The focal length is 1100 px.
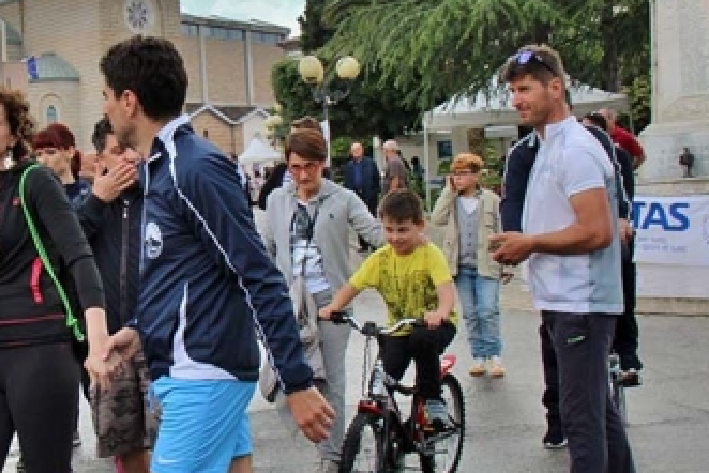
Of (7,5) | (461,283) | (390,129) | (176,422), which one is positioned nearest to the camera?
(176,422)

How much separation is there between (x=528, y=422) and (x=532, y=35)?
65.5ft

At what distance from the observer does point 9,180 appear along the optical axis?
373 cm

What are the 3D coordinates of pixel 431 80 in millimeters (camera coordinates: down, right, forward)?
(-3786, 1822, 27136)

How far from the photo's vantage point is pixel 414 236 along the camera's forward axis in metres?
5.68

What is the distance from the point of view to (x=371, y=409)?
507cm

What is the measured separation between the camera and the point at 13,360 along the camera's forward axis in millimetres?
3539

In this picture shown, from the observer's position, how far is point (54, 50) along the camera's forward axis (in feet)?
239

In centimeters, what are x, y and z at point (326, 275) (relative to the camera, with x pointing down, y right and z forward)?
(20, -15, 573)

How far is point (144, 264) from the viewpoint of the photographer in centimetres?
333

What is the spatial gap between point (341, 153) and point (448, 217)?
109ft

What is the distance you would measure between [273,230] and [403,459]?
1.39m

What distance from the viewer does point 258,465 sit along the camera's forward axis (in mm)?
6426

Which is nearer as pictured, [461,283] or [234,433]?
[234,433]

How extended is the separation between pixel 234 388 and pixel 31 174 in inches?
44.2

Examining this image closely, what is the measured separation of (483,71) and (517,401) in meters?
19.9

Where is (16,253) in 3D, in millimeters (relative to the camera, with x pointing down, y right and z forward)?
(59, -1154, 3643)

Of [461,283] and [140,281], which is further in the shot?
[461,283]

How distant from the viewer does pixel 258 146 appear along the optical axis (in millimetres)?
53506

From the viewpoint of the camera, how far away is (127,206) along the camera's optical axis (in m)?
3.88

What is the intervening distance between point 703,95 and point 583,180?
10.6m

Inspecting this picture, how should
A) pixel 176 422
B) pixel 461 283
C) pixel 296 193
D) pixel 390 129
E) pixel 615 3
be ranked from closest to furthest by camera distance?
pixel 176 422 → pixel 296 193 → pixel 461 283 → pixel 615 3 → pixel 390 129

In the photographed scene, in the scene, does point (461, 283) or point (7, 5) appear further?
point (7, 5)
